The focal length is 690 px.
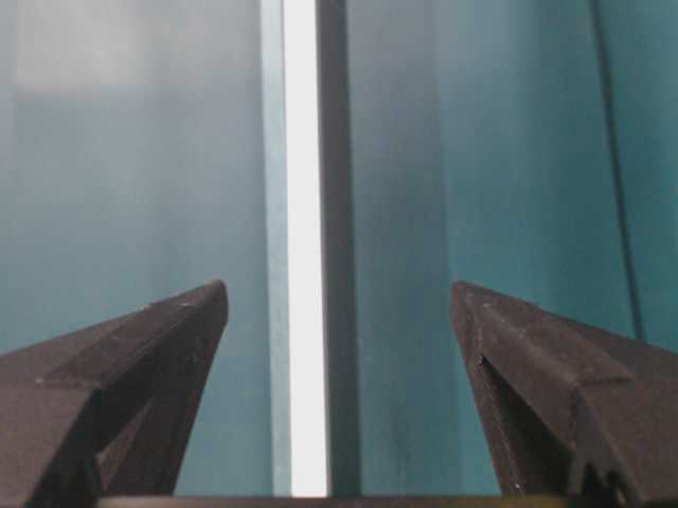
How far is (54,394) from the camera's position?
0.084 metres

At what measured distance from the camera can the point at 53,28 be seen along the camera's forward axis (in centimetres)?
39.3

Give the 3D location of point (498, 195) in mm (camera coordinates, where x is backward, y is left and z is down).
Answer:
(-373, -89, -37)

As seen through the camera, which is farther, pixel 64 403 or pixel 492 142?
pixel 492 142

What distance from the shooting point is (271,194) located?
373 millimetres

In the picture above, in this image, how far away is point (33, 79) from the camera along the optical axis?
0.387 metres

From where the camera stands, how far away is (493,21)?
0.390 meters

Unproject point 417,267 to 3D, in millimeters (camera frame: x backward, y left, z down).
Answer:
(-367, -44, 2)

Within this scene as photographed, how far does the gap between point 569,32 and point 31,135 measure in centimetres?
30.6

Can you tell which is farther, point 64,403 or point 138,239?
point 138,239

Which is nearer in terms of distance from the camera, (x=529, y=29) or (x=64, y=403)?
(x=64, y=403)

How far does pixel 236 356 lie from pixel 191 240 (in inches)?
2.63

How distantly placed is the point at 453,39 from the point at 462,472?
0.772 ft

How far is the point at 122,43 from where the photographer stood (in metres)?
0.391

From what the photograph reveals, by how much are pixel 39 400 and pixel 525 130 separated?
340mm

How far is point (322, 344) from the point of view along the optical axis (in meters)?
0.359

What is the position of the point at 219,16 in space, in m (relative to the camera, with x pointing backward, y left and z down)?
(-0.393, 0.066, -0.141)

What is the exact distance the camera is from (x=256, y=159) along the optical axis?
378mm

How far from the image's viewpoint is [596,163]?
14.68 inches

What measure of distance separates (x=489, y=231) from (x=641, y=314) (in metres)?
0.086

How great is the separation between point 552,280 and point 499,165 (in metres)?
0.069
